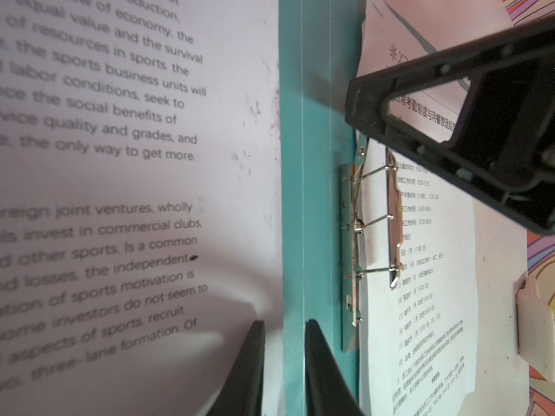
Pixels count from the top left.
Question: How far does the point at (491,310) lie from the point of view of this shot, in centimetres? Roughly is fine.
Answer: 31 centimetres.

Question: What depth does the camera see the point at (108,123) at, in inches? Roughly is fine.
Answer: Its depth is about 3 inches.

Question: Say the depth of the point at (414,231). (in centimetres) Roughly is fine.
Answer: Around 18 centimetres.

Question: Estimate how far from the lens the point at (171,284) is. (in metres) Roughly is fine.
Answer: It's roughly 0.08 metres from the lens.

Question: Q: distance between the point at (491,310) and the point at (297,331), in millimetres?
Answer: Estimated: 349 millimetres.

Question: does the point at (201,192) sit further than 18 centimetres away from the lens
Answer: no

